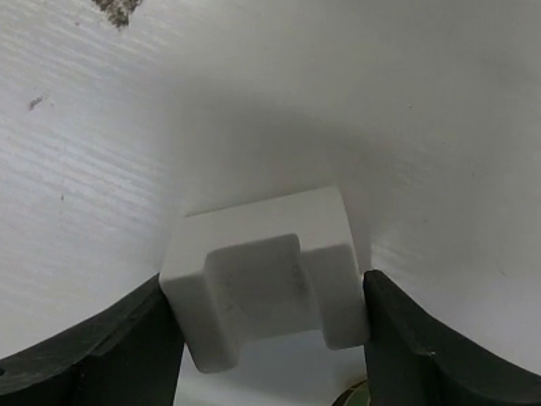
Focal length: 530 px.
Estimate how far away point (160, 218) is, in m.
0.14
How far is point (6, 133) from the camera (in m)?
0.13
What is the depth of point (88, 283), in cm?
15.3
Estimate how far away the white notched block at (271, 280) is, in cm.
12.5
